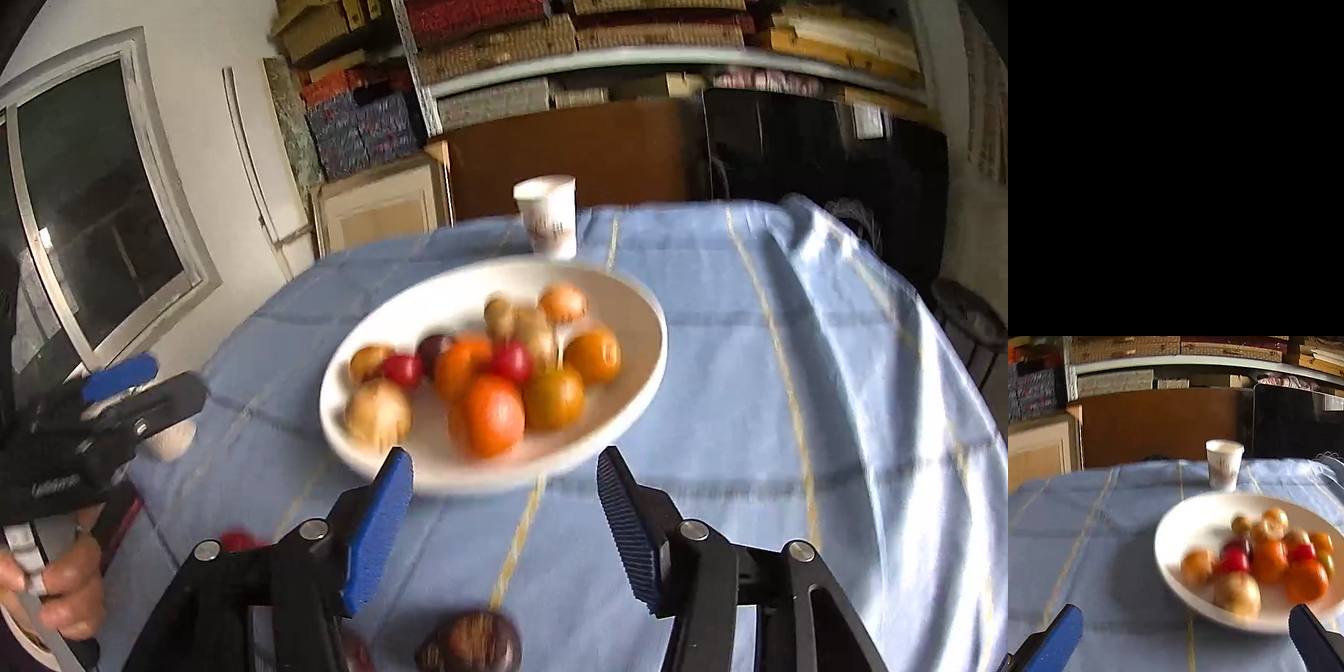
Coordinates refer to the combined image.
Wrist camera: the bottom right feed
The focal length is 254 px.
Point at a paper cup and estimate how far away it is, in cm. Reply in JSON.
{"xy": [1224, 465], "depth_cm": 44.9}
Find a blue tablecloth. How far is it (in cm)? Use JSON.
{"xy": [1123, 554], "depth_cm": 33.1}
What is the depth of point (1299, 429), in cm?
112.5
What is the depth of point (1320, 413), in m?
1.078
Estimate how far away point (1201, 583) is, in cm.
25.4
